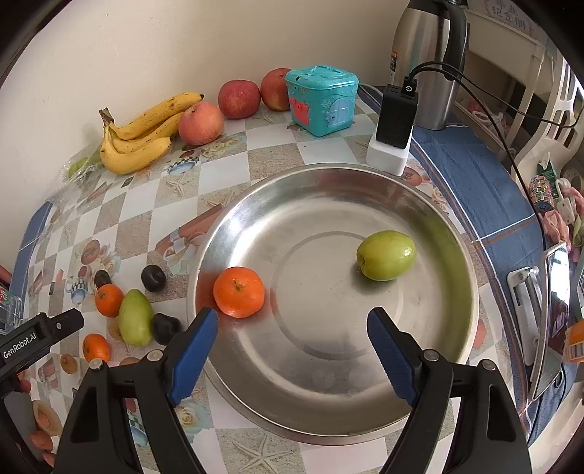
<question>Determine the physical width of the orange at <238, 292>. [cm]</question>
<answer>4.0 centimeters.</answer>
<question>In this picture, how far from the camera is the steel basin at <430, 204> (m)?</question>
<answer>0.174 meters.</answer>
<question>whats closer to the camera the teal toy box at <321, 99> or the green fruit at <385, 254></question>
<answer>The green fruit.</answer>
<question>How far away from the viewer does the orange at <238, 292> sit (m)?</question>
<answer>0.156 meters.</answer>
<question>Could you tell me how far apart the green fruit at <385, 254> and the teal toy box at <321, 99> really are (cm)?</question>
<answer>20.0 centimeters.</answer>
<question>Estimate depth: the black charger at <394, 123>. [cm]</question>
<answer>19.2 centimeters.</answer>
